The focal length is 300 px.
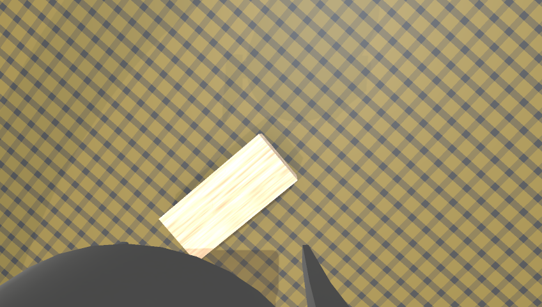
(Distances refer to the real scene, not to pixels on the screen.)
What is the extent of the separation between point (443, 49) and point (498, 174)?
10.7cm

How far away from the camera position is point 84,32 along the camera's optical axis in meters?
0.242

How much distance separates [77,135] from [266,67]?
16.9 centimetres

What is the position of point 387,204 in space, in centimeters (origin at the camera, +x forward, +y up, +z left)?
(24.1, -4.1, -9.5)

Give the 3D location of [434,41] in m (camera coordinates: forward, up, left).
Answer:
(0.228, 0.086, -0.126)

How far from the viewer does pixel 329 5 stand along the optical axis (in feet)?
0.754

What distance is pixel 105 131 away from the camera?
248 millimetres

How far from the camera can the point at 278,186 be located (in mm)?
219

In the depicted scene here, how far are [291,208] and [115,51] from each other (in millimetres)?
193

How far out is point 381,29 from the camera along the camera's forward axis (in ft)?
0.752

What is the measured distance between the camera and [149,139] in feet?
0.810

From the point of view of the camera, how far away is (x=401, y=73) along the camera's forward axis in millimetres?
231

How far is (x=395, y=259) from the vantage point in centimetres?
24.4

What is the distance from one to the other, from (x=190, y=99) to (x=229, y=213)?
0.098 meters

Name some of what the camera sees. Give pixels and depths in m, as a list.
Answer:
- block (229, 197): 0.221 m

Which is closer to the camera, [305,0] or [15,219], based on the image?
[305,0]

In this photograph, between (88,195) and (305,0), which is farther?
(88,195)
